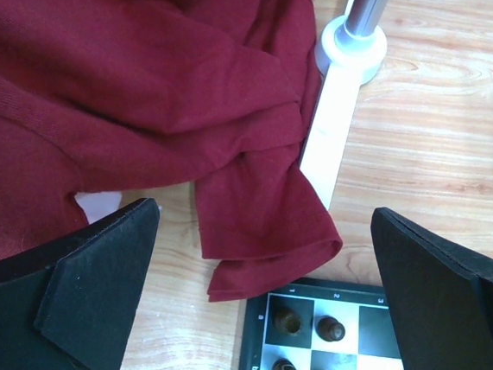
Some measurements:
Operator: Tell me how much farther the gripper must advance to line up with the board at <319, 298>.
Robot: Roughly 0.015 m ahead of the tips.
Operator: is the gripper right of the board at <319, 298>
(Y/N)
Robot: N
